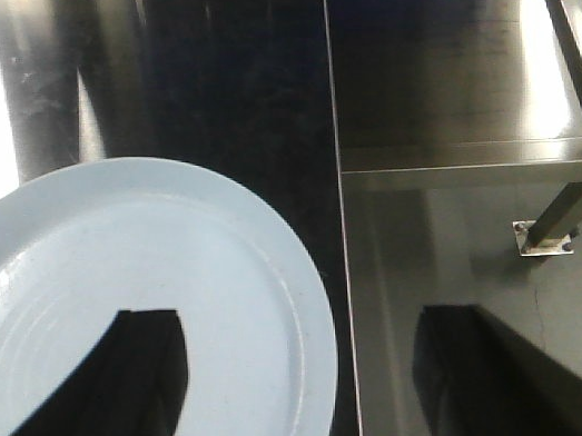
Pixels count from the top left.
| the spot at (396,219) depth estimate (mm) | 1142 |
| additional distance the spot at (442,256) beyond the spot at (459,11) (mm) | 194 |
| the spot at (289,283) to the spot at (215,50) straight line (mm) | 153 |
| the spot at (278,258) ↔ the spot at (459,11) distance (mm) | 792 |
